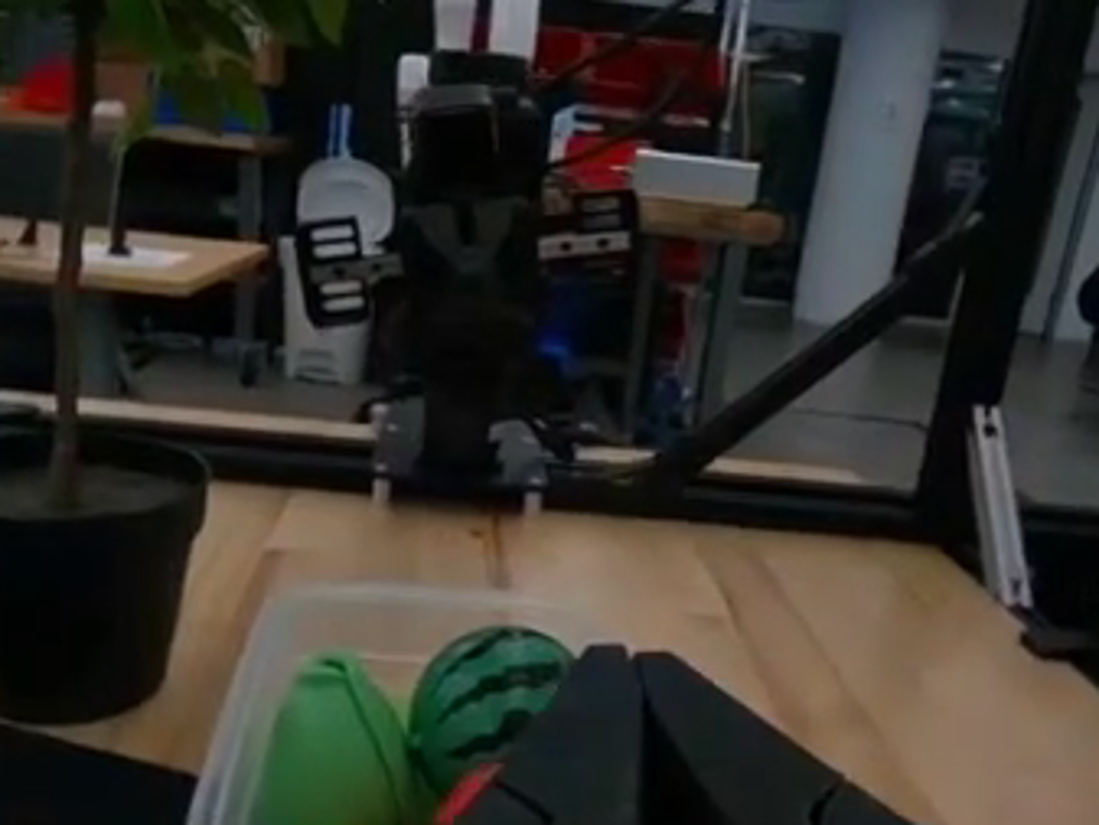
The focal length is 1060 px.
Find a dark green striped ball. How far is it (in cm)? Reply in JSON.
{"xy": [490, 676], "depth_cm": 33.6}
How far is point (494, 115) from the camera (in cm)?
57.0
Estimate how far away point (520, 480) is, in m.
0.78
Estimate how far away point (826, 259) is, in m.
5.15
